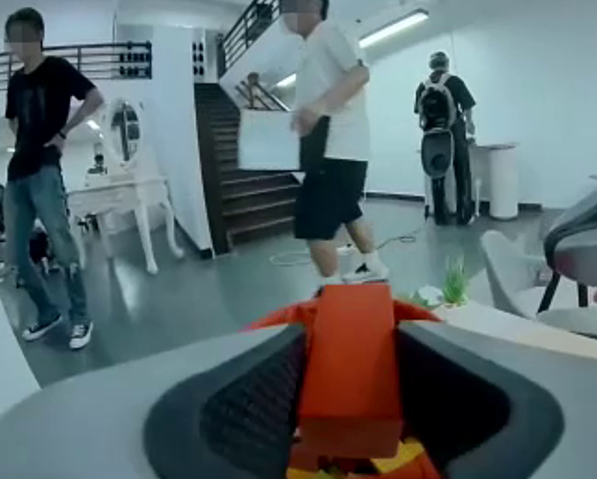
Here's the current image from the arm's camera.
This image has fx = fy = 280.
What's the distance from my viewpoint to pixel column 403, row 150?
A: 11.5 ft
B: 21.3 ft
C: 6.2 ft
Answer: A
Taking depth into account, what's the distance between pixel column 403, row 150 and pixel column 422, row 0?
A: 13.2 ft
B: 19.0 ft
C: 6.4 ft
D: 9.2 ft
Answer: C
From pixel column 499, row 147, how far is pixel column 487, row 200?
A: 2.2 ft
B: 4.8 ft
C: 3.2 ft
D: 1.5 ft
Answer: A
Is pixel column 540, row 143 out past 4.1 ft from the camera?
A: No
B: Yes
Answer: B
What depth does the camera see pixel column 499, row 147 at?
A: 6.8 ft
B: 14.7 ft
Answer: A
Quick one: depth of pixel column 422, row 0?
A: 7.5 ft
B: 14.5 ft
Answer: A
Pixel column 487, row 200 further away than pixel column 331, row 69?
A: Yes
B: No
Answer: A
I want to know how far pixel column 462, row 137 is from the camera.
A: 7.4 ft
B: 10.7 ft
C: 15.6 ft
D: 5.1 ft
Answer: A
